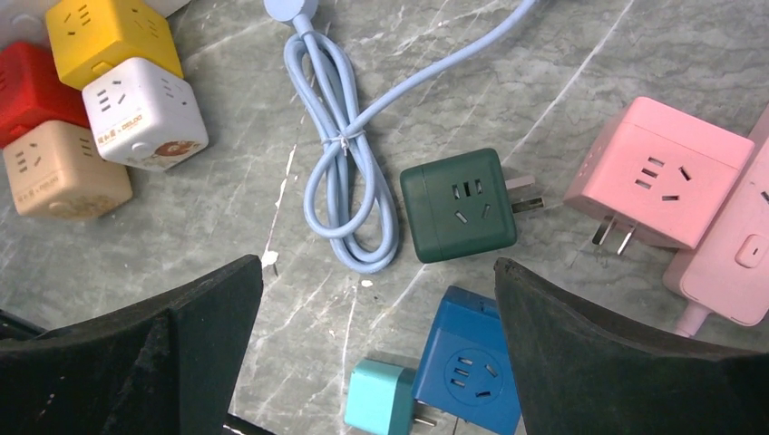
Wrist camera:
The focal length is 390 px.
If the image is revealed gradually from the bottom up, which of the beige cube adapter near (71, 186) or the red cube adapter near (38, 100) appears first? the beige cube adapter
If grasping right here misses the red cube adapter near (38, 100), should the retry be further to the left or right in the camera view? left
